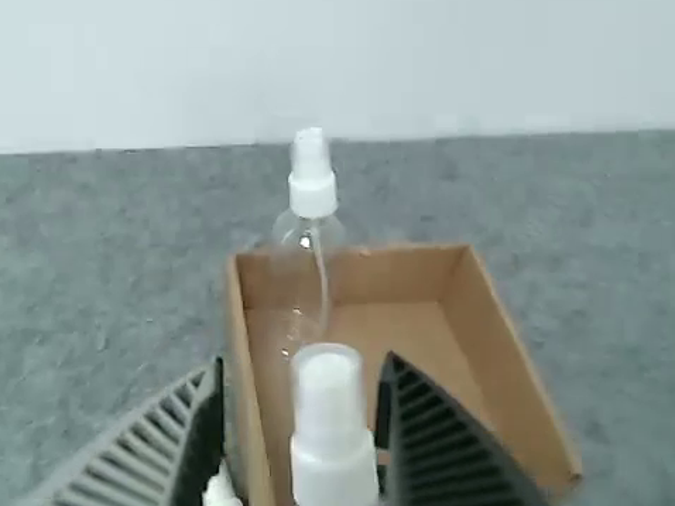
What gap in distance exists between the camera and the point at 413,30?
0.618 meters

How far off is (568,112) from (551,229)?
192 millimetres

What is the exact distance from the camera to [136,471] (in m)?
0.091

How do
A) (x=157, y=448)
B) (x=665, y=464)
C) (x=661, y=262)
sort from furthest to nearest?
(x=661, y=262) > (x=665, y=464) > (x=157, y=448)

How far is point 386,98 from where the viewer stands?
663 mm

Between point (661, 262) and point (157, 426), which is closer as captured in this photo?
point (157, 426)

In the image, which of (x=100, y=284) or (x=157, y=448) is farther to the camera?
(x=100, y=284)

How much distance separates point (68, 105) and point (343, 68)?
26.5 centimetres

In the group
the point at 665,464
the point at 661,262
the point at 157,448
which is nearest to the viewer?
the point at 157,448

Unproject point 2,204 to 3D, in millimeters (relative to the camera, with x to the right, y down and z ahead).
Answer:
(-292, -43, 542)

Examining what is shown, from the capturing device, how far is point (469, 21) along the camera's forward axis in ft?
2.039

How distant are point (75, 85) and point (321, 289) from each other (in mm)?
318

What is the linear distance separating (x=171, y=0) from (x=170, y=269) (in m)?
0.236

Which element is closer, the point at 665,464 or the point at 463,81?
the point at 665,464

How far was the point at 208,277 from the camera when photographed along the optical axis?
512 millimetres

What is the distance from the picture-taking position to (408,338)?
48.2 cm

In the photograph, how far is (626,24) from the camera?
65.2cm

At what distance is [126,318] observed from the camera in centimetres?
47.4

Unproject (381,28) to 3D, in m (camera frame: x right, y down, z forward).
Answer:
(0.042, -0.212, 0.618)

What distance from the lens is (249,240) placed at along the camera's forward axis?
54.9cm

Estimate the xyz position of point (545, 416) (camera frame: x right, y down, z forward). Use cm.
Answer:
(12.4, 9.7, 38.5)

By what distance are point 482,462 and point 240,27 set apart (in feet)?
1.813

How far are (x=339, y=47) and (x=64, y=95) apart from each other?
26.3 centimetres
